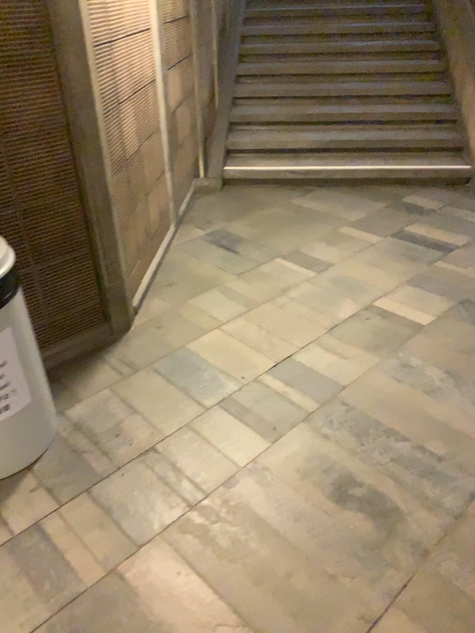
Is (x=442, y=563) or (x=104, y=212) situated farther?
(x=104, y=212)

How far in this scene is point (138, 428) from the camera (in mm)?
1962

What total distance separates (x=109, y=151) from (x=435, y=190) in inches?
111

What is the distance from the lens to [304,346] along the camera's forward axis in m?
2.38

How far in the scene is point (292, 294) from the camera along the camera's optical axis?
279 centimetres

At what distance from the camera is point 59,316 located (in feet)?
7.48

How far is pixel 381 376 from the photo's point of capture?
2.19m

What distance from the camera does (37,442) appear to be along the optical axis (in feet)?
6.00

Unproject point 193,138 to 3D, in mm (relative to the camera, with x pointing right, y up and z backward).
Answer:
(-343, 1352, -4145)

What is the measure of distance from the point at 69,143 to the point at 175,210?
157cm

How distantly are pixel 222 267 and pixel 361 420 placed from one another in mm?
1400

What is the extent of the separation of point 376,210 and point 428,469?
2423 millimetres

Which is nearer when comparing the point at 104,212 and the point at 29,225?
the point at 29,225

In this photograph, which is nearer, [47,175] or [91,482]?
[91,482]

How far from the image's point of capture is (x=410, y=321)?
2537mm

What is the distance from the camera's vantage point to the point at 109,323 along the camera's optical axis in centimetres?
244

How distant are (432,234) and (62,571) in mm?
2880

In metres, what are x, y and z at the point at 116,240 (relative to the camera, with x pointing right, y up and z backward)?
(-0.53, 0.31, -2.34)

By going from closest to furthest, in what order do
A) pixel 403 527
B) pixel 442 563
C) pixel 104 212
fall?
pixel 442 563
pixel 403 527
pixel 104 212

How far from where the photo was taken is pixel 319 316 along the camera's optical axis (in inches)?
102

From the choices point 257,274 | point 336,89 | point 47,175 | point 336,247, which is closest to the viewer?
point 47,175

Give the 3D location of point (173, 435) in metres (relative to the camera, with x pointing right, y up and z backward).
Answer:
(-0.23, -0.46, -1.93)

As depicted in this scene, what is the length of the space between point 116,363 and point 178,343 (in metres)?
0.29
